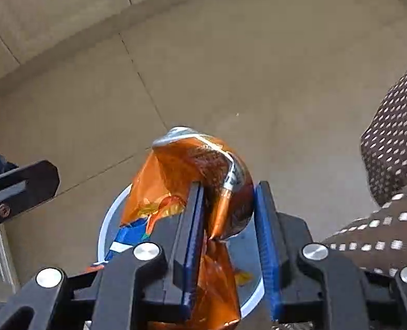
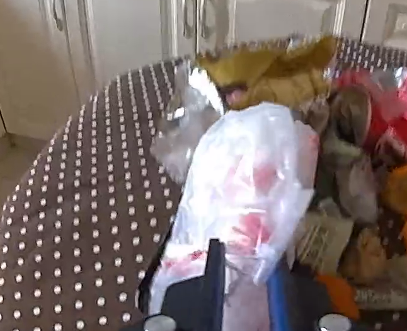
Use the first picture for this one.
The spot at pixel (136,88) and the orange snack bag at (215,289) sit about 32.9 in from each other.
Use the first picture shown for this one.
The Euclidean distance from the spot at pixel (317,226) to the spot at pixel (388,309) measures 24.7 in.
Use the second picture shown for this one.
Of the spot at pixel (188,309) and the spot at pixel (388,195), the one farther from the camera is the spot at pixel (388,195).
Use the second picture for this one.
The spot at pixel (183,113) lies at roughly 9.1 in from the camera.
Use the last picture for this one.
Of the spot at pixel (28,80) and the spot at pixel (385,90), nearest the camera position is the spot at pixel (385,90).
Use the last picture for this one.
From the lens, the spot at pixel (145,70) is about 15.5 in away.
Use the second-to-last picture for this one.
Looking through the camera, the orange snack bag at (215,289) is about 4.5 in away.
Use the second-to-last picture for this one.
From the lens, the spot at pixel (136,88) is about 34.8 in away.
